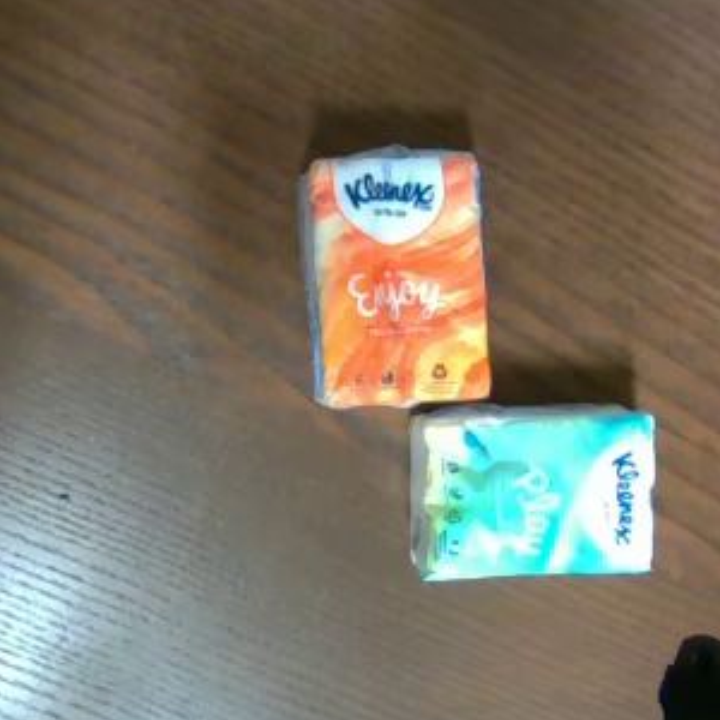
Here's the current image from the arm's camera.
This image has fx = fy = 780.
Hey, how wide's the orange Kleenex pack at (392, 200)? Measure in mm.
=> 54 mm.
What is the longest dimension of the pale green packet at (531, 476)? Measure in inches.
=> 2.9 in.
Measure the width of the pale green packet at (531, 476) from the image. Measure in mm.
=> 51 mm.
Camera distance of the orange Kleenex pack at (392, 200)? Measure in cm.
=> 22.9 cm.
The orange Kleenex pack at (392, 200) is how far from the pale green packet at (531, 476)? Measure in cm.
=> 9.3 cm.
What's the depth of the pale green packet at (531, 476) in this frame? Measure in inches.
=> 9.3 in.
